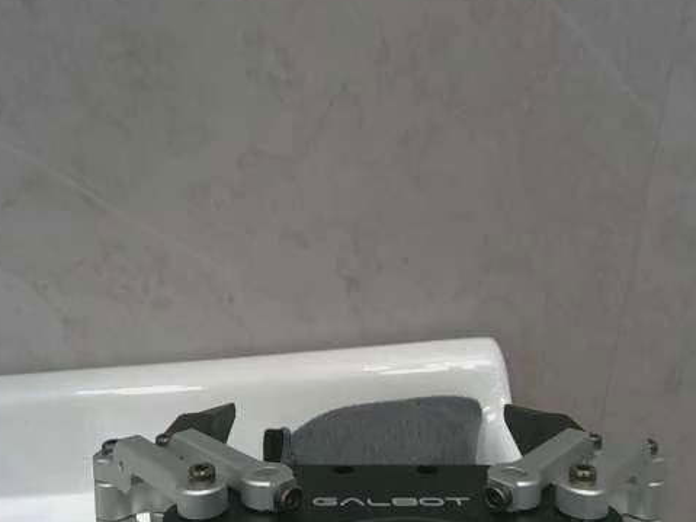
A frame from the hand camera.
* **Distance (the towel at (387,431), the surface at (397,412)) (centimetres):** 1.3
* **distance camera to the towel at (387,431) (centimetres):** 27.9
* **the surface at (195,111) depth estimate (centimetres):** 26.2
* **depth order the surface at (416,431) vs the surface at (616,300) - farther:** surface at (616,300)
* **which nearer the surface at (323,89) or the surface at (500,259):** surface at (323,89)
* **the surface at (397,412) depth value (centimetres):** 28.7
* **depth to the surface at (597,35) (centimetres):** 26.2
* **true distance the surface at (500,259) to the surface at (597,35) (centimetres):** 11.7
